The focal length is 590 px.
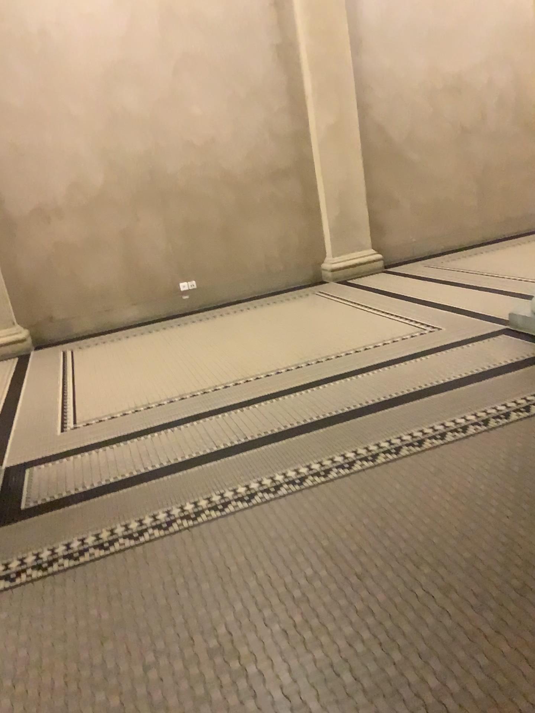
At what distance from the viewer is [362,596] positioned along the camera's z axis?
6.42 feet

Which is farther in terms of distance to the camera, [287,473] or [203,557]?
[287,473]

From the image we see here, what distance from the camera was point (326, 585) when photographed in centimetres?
204

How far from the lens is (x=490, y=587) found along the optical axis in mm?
1894

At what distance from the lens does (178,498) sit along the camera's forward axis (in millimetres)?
2760

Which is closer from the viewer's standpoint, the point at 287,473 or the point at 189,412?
the point at 287,473

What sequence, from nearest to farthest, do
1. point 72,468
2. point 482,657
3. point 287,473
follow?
point 482,657 → point 287,473 → point 72,468

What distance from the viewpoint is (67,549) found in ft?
8.27

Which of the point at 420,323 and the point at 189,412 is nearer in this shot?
the point at 189,412

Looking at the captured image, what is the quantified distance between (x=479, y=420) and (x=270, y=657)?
176cm

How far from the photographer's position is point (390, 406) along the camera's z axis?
3.40 meters

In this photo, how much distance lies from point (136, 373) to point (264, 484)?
94.2 inches

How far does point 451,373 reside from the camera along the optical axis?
3723mm

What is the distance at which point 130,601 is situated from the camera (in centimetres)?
212

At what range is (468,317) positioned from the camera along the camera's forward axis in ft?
15.3

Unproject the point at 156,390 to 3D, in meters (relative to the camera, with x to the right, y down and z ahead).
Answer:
(-0.80, 0.30, 4.32)

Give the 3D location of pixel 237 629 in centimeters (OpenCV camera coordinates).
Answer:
(-9, 90, 190)

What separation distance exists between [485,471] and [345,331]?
2474 millimetres

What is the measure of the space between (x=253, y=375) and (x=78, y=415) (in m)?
1.26

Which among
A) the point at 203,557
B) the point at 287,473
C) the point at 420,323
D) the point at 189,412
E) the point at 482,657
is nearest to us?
the point at 482,657

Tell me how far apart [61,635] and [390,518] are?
1.26m

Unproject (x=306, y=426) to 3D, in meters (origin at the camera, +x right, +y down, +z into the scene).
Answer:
(0.23, 0.44, 3.34)

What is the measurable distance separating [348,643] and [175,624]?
58 cm
